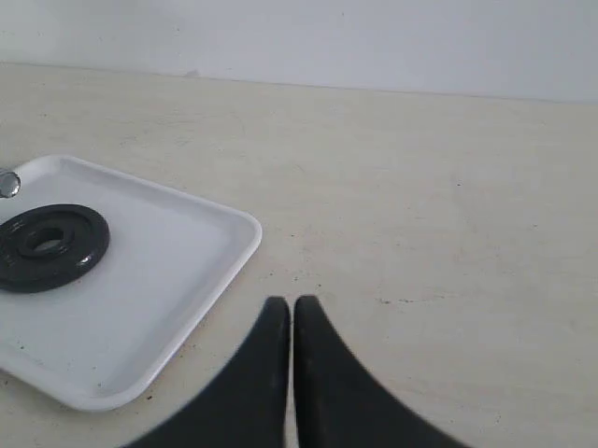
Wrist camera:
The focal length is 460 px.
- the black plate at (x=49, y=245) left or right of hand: left
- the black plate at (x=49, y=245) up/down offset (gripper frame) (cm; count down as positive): 9.0
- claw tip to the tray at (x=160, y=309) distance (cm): 24.0
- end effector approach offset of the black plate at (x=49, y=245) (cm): 23.9
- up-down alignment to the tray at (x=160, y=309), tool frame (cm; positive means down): 11.6
